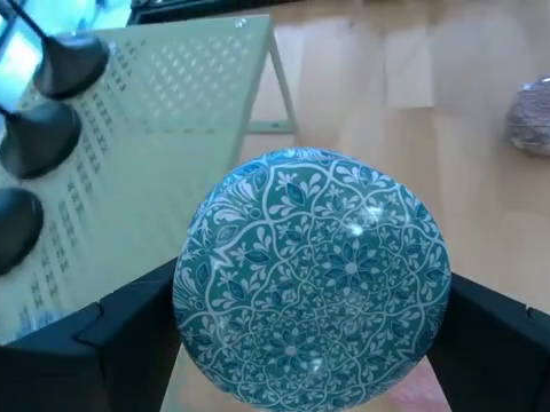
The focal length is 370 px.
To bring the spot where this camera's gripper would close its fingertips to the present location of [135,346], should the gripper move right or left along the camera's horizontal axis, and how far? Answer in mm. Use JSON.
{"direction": "left", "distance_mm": 33}

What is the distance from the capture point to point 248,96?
0.833 ft

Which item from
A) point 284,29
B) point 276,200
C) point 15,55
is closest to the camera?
point 276,200

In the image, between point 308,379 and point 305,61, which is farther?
point 305,61

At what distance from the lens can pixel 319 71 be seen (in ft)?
1.395

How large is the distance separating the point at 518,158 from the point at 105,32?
379mm

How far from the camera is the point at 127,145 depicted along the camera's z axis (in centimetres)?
26.0

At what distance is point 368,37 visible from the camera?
1.407 feet

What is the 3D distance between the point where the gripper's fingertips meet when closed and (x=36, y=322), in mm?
190

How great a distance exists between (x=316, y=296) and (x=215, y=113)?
198mm

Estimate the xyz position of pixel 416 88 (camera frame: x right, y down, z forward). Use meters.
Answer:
(0.144, -0.120, 0.384)

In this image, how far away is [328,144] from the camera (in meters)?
0.380

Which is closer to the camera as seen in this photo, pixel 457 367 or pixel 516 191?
pixel 457 367

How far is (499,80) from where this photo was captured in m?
0.365

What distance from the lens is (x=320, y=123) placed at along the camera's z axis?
394mm

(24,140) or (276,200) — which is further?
(24,140)

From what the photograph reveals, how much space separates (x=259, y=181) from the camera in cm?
7.9

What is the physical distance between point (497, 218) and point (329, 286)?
0.288 meters

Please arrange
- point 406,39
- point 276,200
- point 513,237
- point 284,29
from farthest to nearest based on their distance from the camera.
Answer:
point 284,29 → point 406,39 → point 513,237 → point 276,200

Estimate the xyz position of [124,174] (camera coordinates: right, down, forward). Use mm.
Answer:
(-103, -21, 249)

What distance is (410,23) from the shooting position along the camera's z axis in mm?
423

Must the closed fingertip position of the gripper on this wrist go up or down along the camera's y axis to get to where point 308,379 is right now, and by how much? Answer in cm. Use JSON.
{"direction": "down", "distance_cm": 2.0}

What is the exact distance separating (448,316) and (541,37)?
16.32 inches

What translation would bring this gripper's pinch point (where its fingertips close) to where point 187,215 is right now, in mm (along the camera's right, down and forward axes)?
(-59, -14, 112)

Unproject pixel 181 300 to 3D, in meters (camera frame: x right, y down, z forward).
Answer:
(-0.021, 0.021, 0.082)

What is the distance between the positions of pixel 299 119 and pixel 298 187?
337mm

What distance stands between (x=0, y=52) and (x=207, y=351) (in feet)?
9.346
